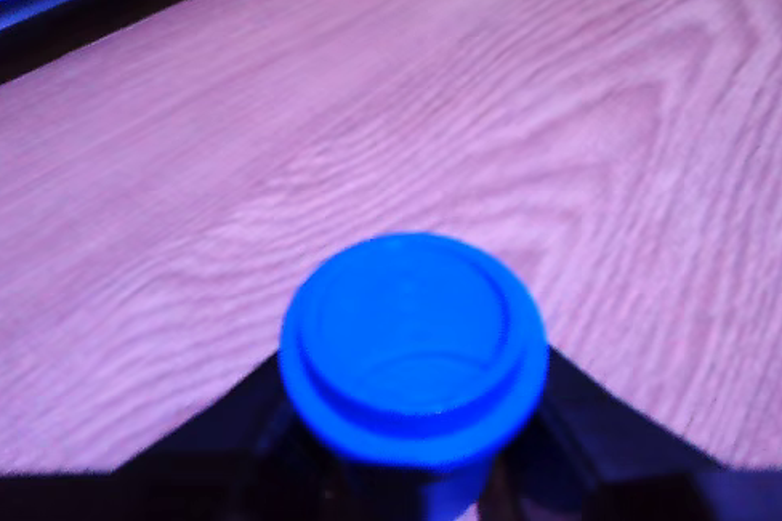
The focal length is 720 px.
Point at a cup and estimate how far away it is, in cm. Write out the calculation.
Location: (414, 353)
Opposite edges: (321, 440), (525, 291)
Size in the image = sqrt((525 - 321)^2 + (440 - 291)^2) = 253 px
Real size: about 3.0 cm
Distance = focal length * real size / size in the image = 720 * 3.0 / 253 = 8.5 cm
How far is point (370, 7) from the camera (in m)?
0.232
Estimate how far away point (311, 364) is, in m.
0.081
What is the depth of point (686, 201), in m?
0.169
